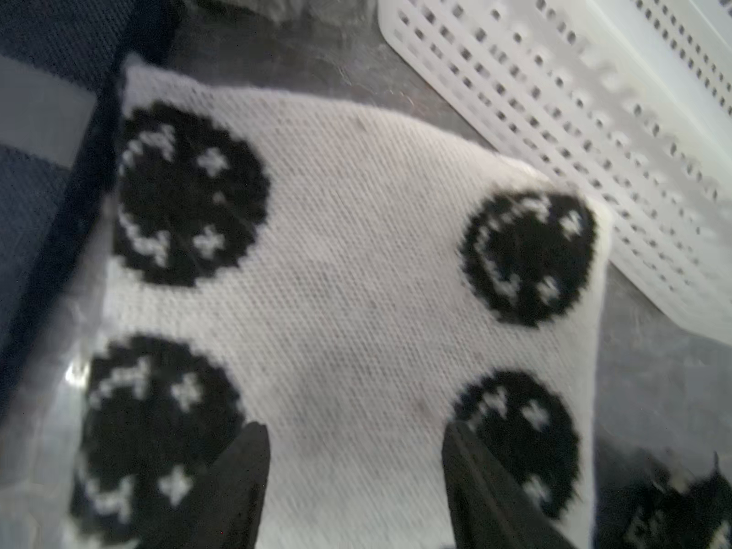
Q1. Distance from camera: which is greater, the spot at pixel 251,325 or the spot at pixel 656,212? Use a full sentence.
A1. Comparing the spot at pixel 251,325 with the spot at pixel 656,212, the object at greater depth is the spot at pixel 656,212.

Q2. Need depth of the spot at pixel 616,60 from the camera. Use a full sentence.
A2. Looking through the camera, the spot at pixel 616,60 is about 11.3 cm away.

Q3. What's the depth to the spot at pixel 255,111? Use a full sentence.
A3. From the lens, the spot at pixel 255,111 is about 11.9 cm away.

